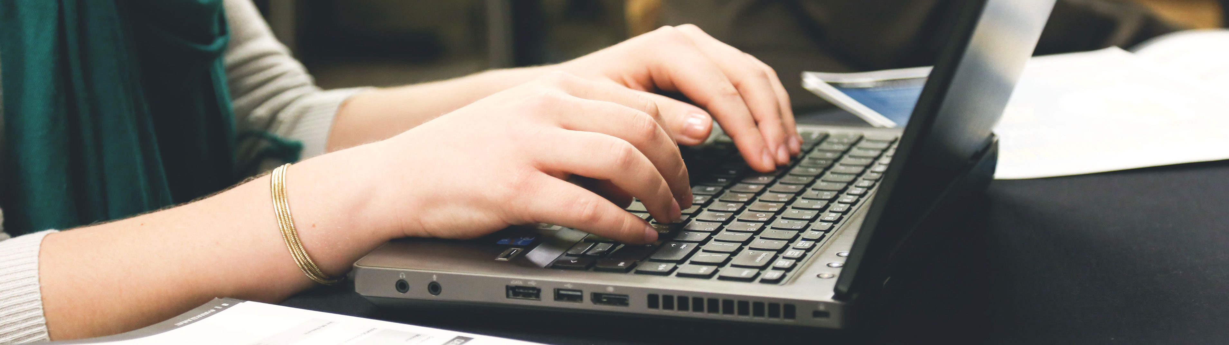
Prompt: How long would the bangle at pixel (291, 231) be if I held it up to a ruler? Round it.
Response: 7 cm

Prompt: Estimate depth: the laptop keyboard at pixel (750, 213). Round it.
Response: 56 cm

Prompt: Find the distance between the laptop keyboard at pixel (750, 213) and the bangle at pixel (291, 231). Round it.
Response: 25 cm

